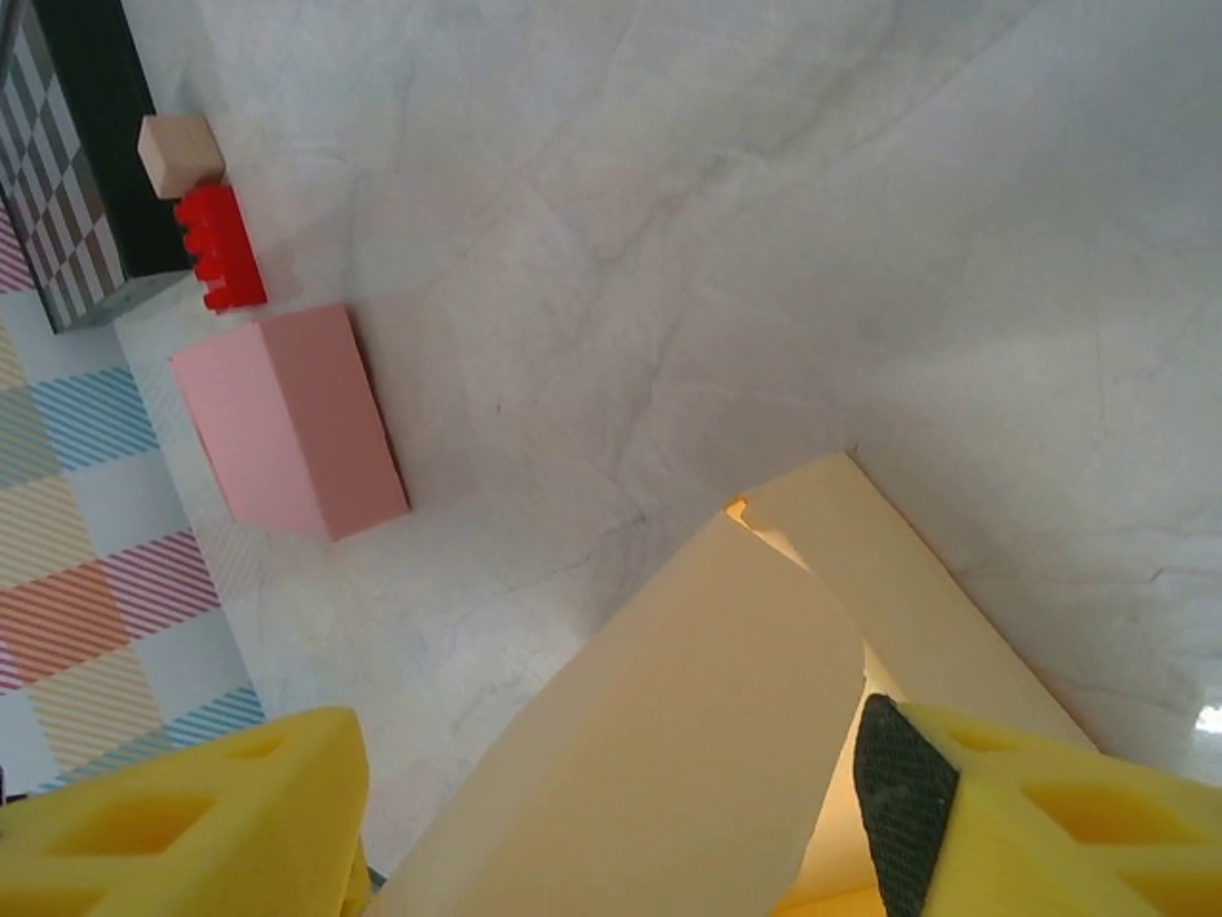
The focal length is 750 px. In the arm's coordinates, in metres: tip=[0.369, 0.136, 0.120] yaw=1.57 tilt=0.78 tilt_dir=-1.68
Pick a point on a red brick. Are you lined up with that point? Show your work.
Red brick: pixel (218, 245)
Where the gripper would land if lowered straight down: (961, 483)
Error right in the image ≈ -0.386 m
Error up in the image ≈ 0.031 m
Image right, in the arm's axes = (cos(yaw), sin(yaw)) = (cos(1.57), sin(1.57)) = (0.001, 1.000)
Image up, in the arm's axes = (-sin(yaw), cos(yaw)) = (-1.000, 0.001)
Move = error right * image right + error up * image up = -0.386 * (0.001, 1.000) + 0.031 * (-1.000, 0.001) = (-0.031, -0.386) m
New position = tip + move = (0.369, 0.136) + (-0.031, -0.386) = (0.338, -0.250) m
Distance to move = sqrt((-0.031)^2 + (-0.386)^2) = 0.387 m
Lined up (within 0.02 m)? 0.387 >= 0.02, so no
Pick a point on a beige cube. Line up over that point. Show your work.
Beige cube: pixel (180, 149)
Where the gripper would land if lowered straight down: (961, 483)
Error right in the image ≈ -0.399 m
Error up in the image ≈ 0.079 m
Image right, in the arm's axes = (cos(yaw), sin(yaw)) = (cos(1.57), sin(1.57)) = (0.001, 1.000)
Image up, in the arm's axes = (-sin(yaw), cos(yaw)) = (-1.000, 0.001)
Move = error right * image right + error up * image up = -0.399 * (0.001, 1.000) + 0.079 * (-1.000, 0.001) = (-0.079, -0.399) m
New position = tip + move = (0.369, 0.136) + (-0.079, -0.399) = (0.290, -0.263) m
Distance to move = sqrt((-0.079)^2 + (-0.399)^2) = 0.407 m
Lined up to begin with (within 0.02 m)? 0.407 >= 0.02, so no
